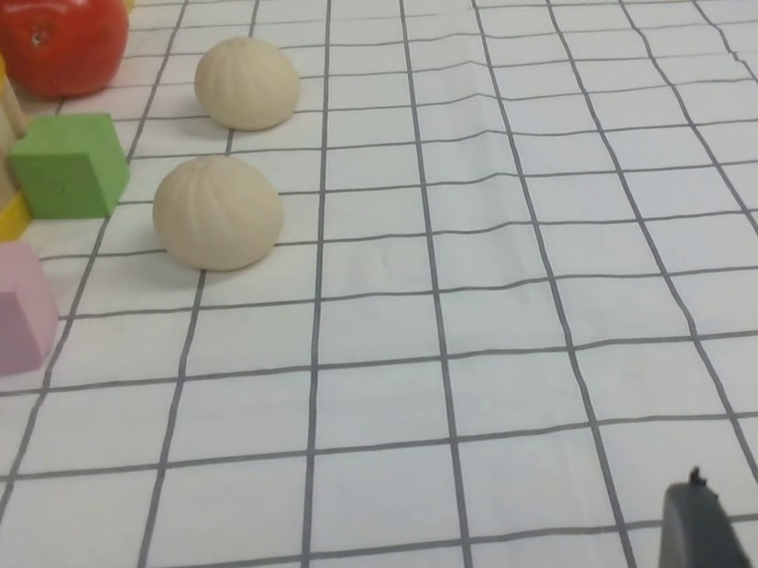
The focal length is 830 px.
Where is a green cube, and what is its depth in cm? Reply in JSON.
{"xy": [67, 160], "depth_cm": 36.2}
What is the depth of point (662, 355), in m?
0.314
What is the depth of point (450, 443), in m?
0.285
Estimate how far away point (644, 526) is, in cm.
26.1
